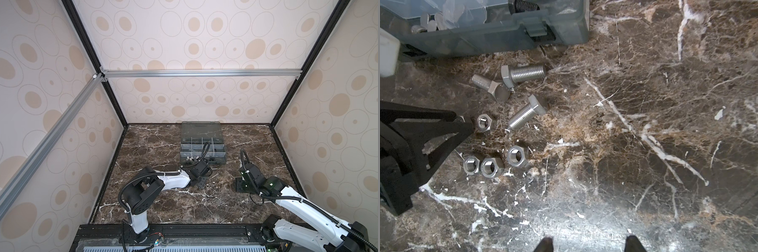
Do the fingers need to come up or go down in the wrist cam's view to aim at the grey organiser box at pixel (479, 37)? up
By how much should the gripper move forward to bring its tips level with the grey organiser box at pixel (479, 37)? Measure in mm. 162 millimeters
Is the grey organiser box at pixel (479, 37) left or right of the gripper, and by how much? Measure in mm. left: 127 millimeters
